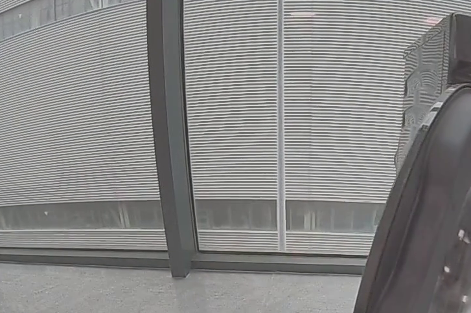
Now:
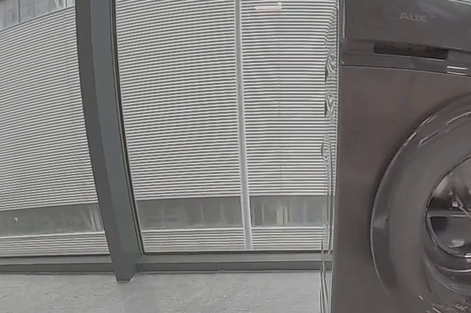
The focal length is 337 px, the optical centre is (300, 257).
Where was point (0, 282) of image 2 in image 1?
[48, 273]
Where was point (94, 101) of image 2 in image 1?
[162, 98]
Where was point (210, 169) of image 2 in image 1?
[270, 171]
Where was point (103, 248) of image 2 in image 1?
[159, 245]
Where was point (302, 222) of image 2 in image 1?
[358, 228]
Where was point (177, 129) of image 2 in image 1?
[240, 130]
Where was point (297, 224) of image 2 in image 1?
[352, 230]
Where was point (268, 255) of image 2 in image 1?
[322, 258]
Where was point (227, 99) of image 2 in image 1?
[291, 105]
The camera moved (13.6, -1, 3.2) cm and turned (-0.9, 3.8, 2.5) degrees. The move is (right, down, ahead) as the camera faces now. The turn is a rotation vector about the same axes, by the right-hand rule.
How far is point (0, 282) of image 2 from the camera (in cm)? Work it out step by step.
In image 1: (48, 273)
Lens distortion: too large to triangulate
Depth ≈ 127.5 cm
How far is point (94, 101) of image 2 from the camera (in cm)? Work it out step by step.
In image 1: (162, 98)
Lens distortion: too large to triangulate
Depth ≈ 101.1 cm
